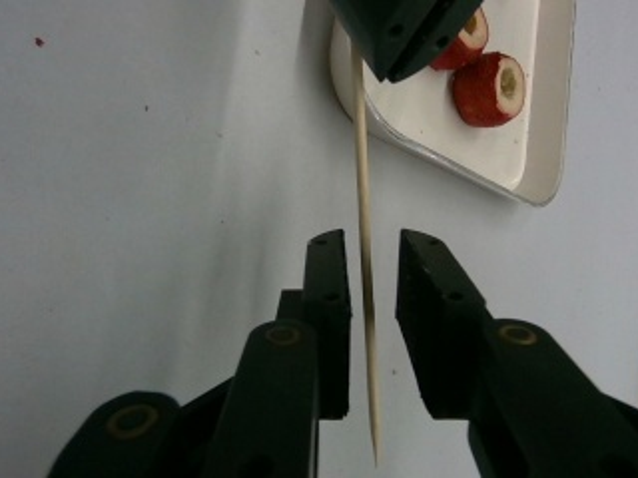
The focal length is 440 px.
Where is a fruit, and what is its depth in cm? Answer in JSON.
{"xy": [489, 84], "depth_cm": 17.5}
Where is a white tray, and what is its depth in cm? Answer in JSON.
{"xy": [507, 156], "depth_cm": 21.9}
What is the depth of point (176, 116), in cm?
11.6
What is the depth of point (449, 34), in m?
0.082
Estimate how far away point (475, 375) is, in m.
0.068
